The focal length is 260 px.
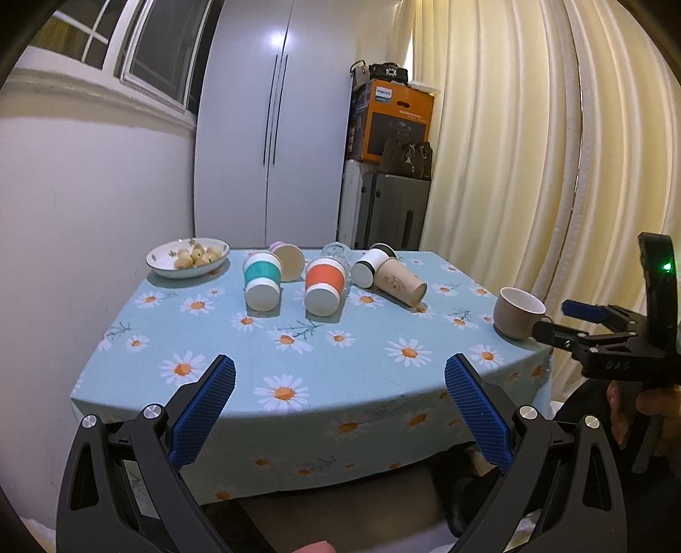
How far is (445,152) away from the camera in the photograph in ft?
4.053

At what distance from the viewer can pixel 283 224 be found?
1.740 meters

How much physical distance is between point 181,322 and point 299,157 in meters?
1.503

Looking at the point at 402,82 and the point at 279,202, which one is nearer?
the point at 402,82

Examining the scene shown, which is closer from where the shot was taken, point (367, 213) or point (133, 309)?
point (133, 309)

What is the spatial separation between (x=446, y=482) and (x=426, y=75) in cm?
213.4

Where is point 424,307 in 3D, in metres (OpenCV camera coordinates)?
(0.159, 0.043, 0.487)

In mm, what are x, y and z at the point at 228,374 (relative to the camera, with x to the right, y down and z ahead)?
(-49, 39, 102)

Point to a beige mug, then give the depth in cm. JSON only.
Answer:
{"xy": [518, 313], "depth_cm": 36.9}

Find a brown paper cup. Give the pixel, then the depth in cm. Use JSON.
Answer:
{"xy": [401, 281], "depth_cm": 47.0}

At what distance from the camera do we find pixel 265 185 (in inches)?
62.34

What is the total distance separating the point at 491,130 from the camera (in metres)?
0.971

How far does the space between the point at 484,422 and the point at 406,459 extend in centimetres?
42.1

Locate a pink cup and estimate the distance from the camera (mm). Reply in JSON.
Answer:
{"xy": [288, 258], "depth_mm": 505}

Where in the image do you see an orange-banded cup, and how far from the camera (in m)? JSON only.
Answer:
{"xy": [324, 287], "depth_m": 0.397}

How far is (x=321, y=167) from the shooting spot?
163.2cm

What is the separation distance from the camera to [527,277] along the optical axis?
34.23 inches

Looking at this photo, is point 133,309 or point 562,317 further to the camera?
point 562,317

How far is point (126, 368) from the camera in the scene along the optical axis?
0.242m

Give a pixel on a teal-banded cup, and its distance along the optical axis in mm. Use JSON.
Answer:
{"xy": [262, 282], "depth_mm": 393}

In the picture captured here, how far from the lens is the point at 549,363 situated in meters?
0.387

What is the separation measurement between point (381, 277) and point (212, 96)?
164.7 centimetres

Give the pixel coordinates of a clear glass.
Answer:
(336,252)
